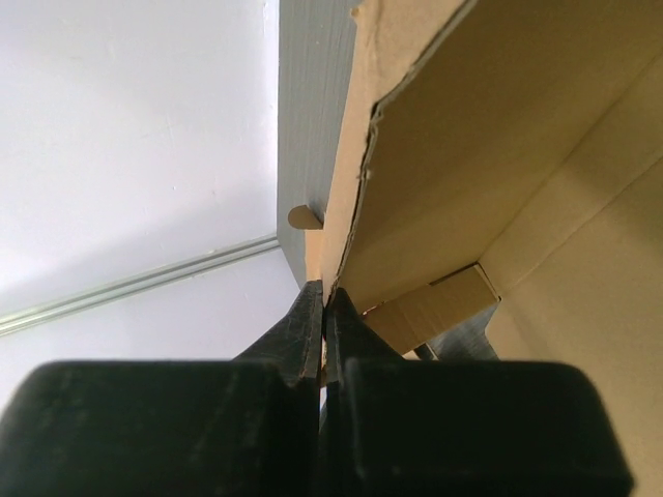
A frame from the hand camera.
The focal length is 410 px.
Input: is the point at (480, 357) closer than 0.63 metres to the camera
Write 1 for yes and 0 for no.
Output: 1
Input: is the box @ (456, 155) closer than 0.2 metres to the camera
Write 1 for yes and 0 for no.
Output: 1
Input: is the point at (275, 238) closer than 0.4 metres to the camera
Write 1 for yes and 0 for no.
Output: 0
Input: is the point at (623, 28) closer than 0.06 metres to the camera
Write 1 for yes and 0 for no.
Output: 0
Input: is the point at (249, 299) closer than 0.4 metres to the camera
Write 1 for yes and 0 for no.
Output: 0
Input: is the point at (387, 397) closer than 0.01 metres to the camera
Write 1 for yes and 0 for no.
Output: 0
